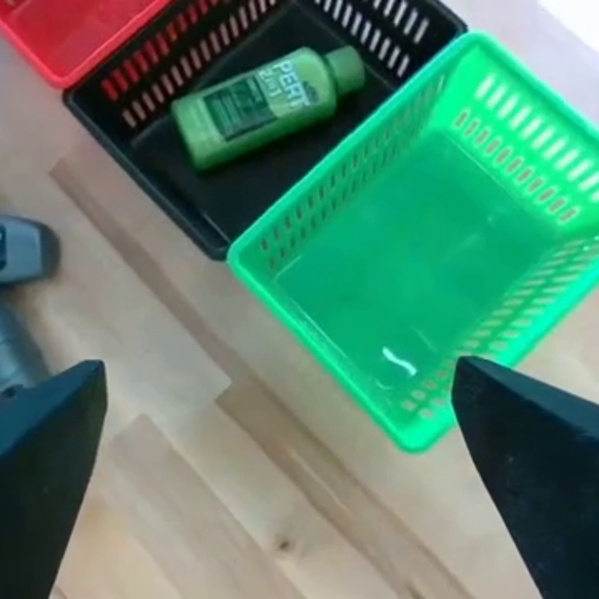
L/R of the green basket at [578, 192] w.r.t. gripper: Right.
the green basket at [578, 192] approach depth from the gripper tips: 6.1 in.
